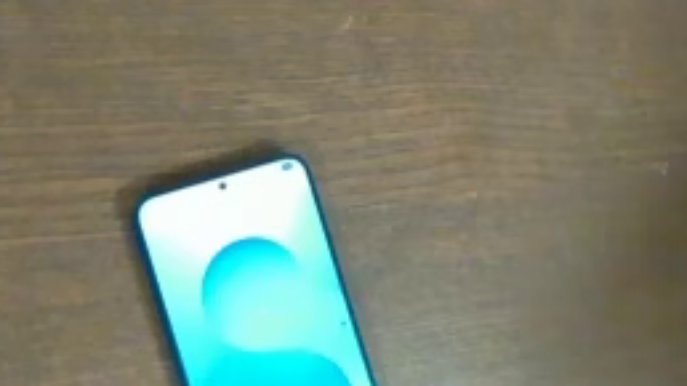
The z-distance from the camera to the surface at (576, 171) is 428 millimeters.
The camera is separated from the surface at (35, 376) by 329 millimeters.
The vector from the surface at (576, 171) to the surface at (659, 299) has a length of 79 millimeters.
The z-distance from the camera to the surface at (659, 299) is 438 millimeters.
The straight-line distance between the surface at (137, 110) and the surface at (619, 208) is 241 millimeters.
